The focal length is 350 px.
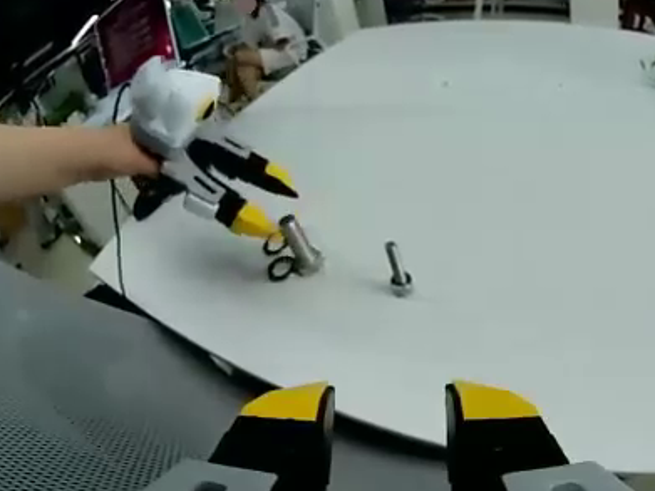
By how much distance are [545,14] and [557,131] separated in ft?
15.42

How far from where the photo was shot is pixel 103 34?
73.6 centimetres

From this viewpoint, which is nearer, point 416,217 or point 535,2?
point 416,217

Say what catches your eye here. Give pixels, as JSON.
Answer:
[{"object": "mesh chair", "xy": [29, 448]}]

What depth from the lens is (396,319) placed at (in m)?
0.30

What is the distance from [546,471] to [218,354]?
0.33 meters

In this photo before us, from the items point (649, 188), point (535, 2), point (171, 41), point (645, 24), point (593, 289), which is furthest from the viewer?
point (535, 2)

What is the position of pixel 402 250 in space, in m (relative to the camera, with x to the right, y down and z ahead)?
(0.076, 0.005, 0.351)

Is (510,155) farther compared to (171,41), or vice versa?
(171,41)

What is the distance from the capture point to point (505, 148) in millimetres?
412

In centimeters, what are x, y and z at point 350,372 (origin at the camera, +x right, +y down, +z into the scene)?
(1.7, 10.5, 27.8)

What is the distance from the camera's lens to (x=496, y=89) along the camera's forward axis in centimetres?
53.5

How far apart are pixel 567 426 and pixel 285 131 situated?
0.63 meters

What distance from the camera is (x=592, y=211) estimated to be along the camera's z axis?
0.30m

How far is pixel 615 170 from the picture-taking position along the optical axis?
321mm

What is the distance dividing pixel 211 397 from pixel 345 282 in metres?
0.17

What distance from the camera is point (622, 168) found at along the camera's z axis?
31.9 cm

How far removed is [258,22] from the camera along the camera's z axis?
83.87 inches
